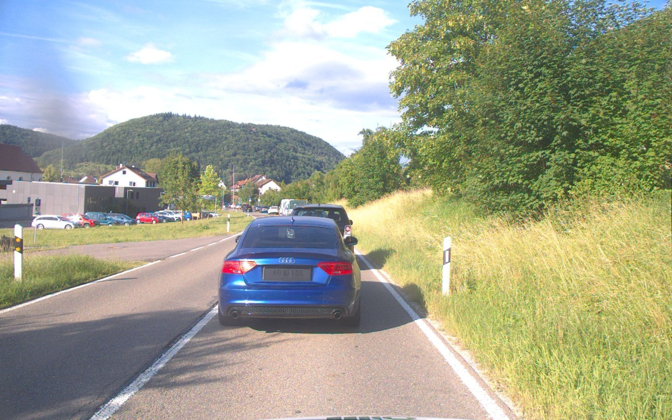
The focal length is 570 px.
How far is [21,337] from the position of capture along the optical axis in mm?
6431

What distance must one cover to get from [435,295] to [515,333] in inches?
125

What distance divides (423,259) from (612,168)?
5.65 meters

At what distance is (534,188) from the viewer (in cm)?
1691

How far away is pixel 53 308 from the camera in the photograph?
8.35 meters

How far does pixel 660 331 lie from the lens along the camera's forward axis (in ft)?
19.5

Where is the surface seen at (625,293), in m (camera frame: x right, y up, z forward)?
(3.23, -0.95, 6.43)

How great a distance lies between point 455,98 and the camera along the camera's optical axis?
22.1 metres

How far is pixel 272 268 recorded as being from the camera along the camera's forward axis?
663 cm

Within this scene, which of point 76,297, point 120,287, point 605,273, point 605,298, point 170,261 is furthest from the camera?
point 170,261

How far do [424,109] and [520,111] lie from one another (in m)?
8.25

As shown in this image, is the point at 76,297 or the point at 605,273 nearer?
the point at 605,273

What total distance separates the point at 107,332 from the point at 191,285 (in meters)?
4.21

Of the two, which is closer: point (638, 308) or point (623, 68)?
point (638, 308)

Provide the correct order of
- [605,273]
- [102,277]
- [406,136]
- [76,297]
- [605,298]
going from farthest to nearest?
[406,136]
[102,277]
[76,297]
[605,273]
[605,298]

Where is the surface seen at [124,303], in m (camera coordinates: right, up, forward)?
(-3.42, -1.45, 8.87)

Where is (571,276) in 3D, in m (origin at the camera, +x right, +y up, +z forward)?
(3.39, -0.99, 8.35)

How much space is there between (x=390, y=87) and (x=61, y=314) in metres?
20.3

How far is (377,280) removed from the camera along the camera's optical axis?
12.3 metres

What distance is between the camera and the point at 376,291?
1056cm

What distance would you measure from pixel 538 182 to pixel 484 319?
10768mm

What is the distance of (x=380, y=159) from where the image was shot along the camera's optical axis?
5743 cm

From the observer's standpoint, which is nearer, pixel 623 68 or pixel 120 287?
pixel 120 287
